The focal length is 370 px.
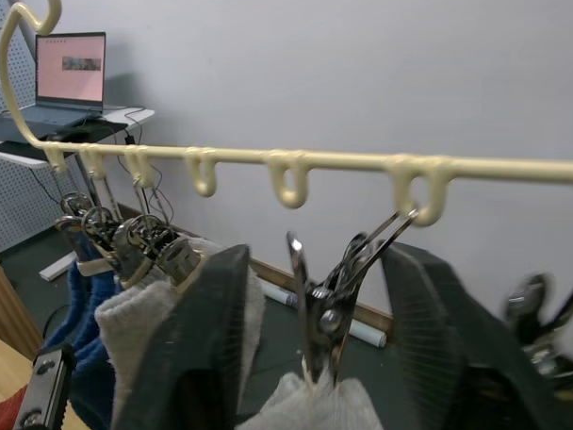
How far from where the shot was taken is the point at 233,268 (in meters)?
0.085

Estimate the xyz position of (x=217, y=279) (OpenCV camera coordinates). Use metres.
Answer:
(-0.015, 0.014, 0.080)

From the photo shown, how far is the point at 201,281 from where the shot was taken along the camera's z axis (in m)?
0.081

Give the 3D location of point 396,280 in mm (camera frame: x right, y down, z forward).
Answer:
(27, 16, 92)

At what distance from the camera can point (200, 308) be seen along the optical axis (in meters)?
0.071

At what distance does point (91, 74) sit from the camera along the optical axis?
3.434 ft

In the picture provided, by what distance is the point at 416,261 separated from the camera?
8.4cm

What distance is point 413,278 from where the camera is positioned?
0.271ft

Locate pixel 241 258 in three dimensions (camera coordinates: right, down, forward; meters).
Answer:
(-0.011, 0.011, 0.092)

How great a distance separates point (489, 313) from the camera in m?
0.072

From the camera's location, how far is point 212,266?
0.087 m

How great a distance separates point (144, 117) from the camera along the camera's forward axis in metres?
1.021
